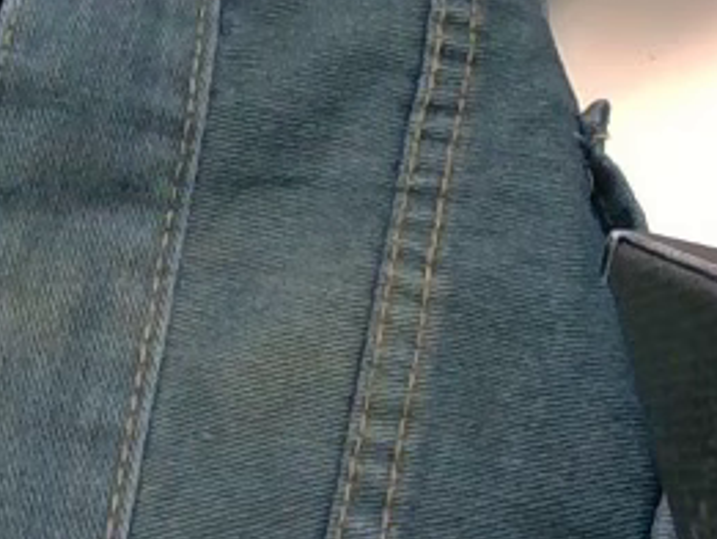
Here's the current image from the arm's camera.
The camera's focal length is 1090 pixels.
Calculate the distance from the surface at (633, 72) to the surface at (56, 89). (Unit: meters) A rough figure will do. Leave out the unit.
0.15
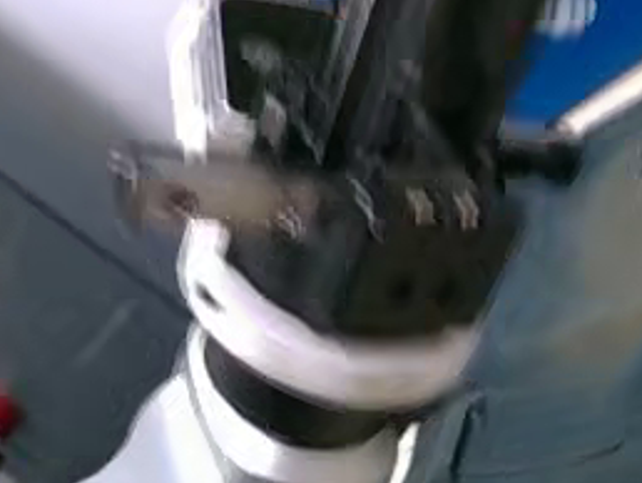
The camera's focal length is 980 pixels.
Calculate the distance from the surface at (362, 210) to the surface at (195, 237). (Unit: meters) A rough figure will do. Leave out the unit.
0.05
